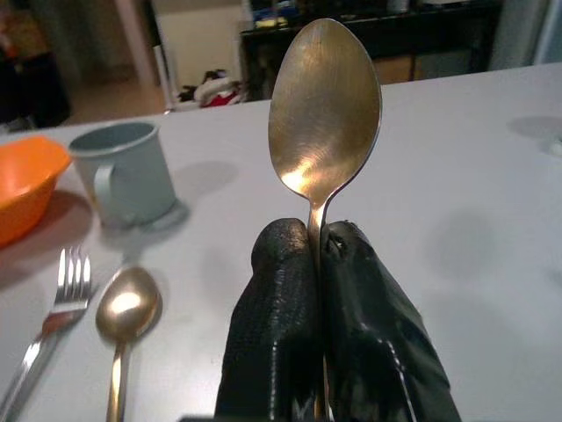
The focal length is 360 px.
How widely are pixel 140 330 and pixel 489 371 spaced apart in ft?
0.656

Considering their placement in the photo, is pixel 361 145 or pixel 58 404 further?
pixel 58 404

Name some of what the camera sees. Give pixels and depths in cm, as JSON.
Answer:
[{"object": "gold metal spoon", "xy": [324, 114], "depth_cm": 11.4}, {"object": "grey mug", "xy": [123, 170], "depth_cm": 30.0}, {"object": "silver fork", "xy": [58, 299], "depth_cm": 25.1}]

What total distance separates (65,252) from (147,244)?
0.069m

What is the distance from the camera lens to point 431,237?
0.911ft

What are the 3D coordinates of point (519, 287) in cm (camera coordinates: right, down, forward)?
(15.2, 4.9, 22.9)

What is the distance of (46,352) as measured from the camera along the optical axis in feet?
0.720

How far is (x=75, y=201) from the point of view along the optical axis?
1.261 feet

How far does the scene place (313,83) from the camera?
11.7cm

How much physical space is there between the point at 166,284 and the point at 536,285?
252mm

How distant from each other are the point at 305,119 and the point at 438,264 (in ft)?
0.598

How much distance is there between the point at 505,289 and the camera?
22.8 cm

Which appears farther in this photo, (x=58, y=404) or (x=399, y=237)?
(x=399, y=237)

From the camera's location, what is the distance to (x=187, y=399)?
188 mm

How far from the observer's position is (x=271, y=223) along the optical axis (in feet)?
0.348

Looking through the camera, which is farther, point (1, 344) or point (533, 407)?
point (1, 344)

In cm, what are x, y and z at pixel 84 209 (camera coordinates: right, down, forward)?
(-20.7, -0.2, 36.9)

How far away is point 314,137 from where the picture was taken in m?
0.116
